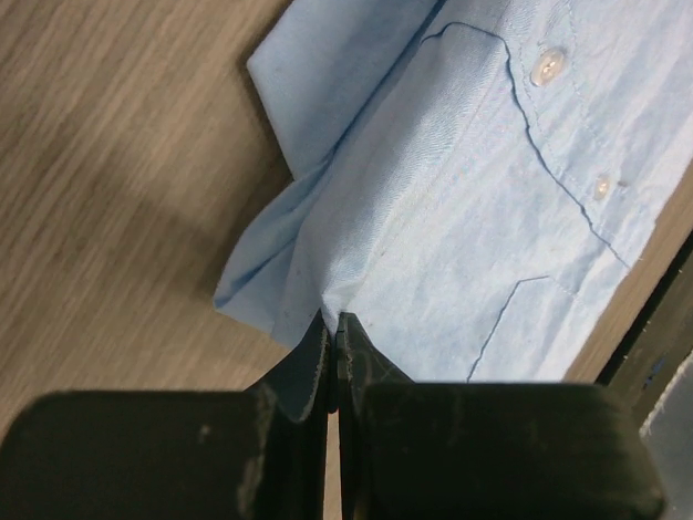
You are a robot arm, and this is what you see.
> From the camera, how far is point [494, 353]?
Somewhere near 0.207 metres.
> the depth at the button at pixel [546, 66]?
Estimated at 0.164 metres.
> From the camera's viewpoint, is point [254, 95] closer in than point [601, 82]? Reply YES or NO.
YES.
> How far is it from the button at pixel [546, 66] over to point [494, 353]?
Best guess: 0.126 metres.
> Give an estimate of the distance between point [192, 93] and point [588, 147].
Roughly 0.172 metres in a straight line.
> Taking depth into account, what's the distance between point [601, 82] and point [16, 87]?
My estimate is 0.223 metres.
